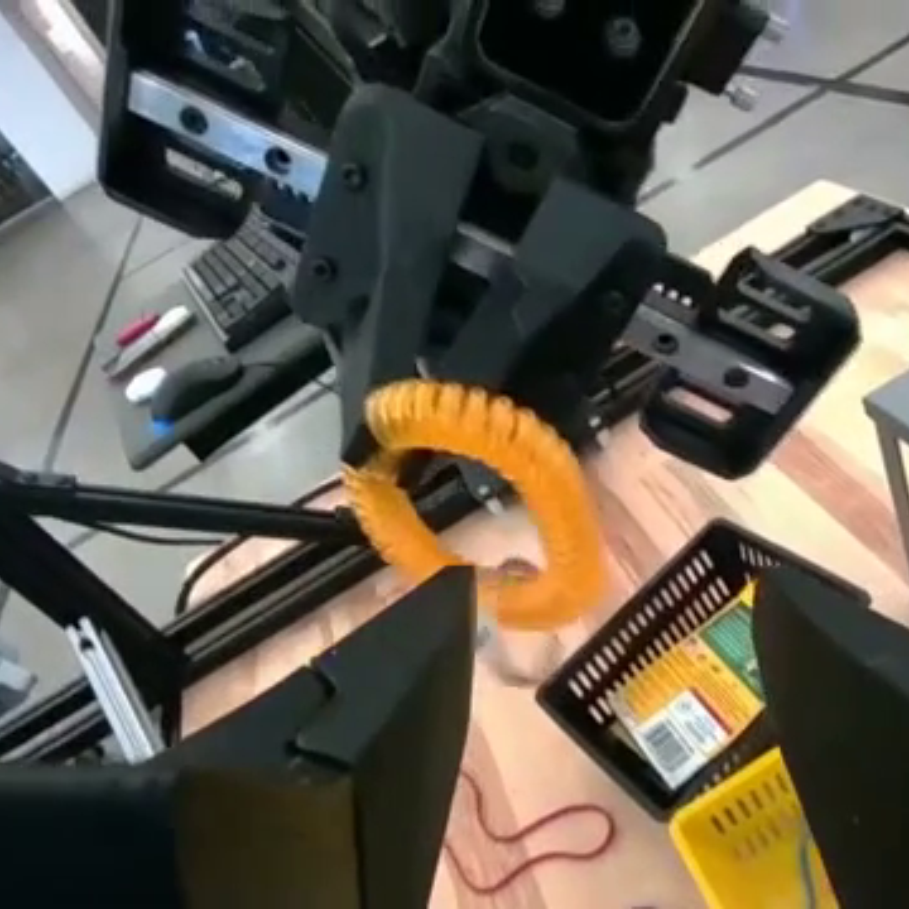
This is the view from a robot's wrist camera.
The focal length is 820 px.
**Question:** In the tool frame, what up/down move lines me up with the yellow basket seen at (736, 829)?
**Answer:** 9.4 inches down

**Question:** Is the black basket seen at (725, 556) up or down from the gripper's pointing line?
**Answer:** down

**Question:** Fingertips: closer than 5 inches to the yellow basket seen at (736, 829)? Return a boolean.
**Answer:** false

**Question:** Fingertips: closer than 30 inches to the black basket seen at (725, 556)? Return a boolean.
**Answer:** true

